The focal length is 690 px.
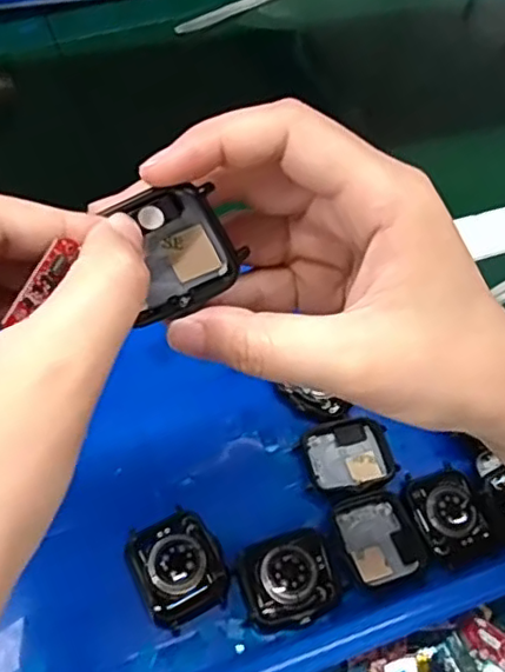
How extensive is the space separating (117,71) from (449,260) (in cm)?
104.1

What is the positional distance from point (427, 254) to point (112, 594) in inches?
9.19

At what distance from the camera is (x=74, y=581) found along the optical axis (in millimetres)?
333

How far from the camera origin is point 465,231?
1.825 ft

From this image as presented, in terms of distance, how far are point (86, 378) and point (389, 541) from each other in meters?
0.22

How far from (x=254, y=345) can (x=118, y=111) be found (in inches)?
41.75

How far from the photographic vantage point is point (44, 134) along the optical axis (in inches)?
47.82

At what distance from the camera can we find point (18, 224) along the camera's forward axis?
0.17m

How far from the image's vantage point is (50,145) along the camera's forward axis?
4.022 feet

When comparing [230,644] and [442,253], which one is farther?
[230,644]

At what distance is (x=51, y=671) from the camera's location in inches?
12.25

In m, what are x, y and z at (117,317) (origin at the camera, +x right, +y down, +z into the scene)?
(-0.032, -0.005, 0.164)

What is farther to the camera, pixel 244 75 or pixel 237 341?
pixel 244 75

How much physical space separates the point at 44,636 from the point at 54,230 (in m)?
0.21

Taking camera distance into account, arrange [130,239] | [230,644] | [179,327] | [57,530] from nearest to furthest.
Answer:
[130,239] < [179,327] < [230,644] < [57,530]

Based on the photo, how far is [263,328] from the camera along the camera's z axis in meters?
0.20

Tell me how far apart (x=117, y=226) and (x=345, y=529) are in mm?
212

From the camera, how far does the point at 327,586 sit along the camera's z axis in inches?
12.36

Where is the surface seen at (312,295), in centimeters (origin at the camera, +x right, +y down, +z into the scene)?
(2.1, -1.4, 23.4)

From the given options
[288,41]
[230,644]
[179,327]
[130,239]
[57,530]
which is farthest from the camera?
[288,41]

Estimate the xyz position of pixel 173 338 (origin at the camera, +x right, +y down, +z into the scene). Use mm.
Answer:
(-24, 0, 210)

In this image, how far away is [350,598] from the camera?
0.32 metres

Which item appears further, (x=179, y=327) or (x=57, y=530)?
(x=57, y=530)
